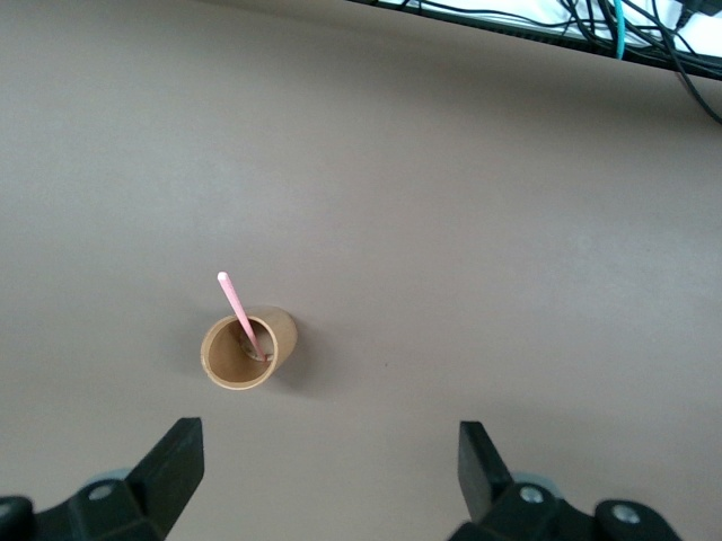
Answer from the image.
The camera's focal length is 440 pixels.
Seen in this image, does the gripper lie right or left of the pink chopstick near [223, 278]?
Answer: right
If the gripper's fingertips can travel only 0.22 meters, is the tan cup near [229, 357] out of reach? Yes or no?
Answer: yes
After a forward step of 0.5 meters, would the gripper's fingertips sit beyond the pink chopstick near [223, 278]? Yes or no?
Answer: yes
